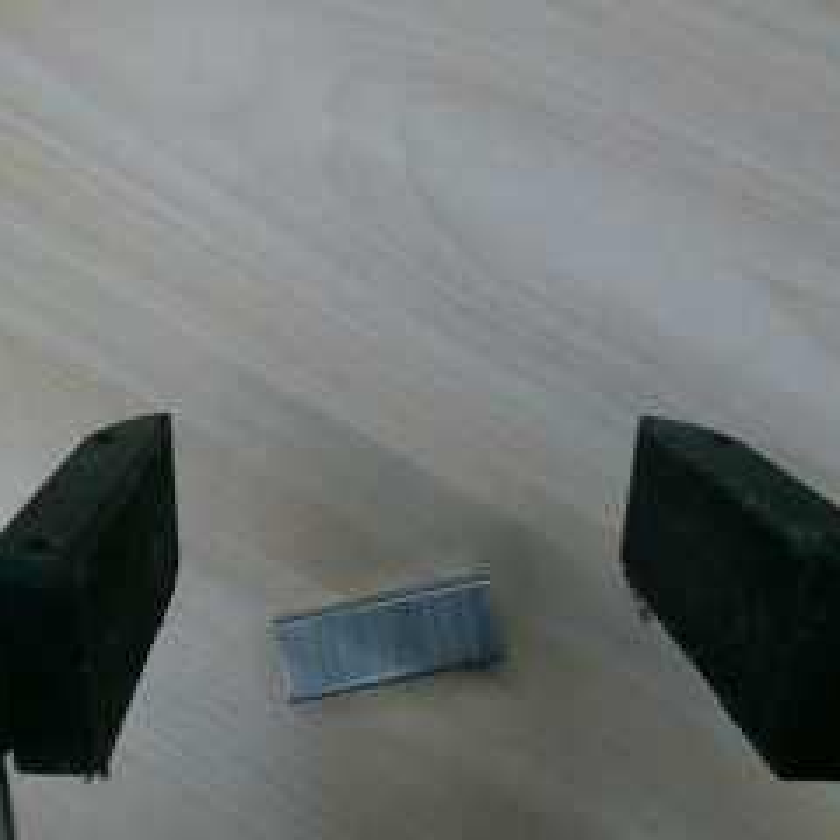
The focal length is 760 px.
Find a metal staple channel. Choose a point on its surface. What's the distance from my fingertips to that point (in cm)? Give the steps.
Where the fingertips would meet: at (394, 478), depth ≈ 11.2 cm
Metal staple channel: at (358, 645), depth ≈ 11.5 cm
Forward = object depth - fingertip depth = 11.5 - 11.2 = 0.3 cm
Right of the fingertips ≈ -0.5 cm
Down from the fingertips ≈ 2.6 cm
Total distance = sqrt(forward^2 + right^2 + down^2) = sqrt(0.3^2 + (-0.5)^2 + 2.6^2) = 2.7 cm
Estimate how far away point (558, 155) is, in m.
0.131
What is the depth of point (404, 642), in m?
0.114
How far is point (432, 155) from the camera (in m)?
0.134
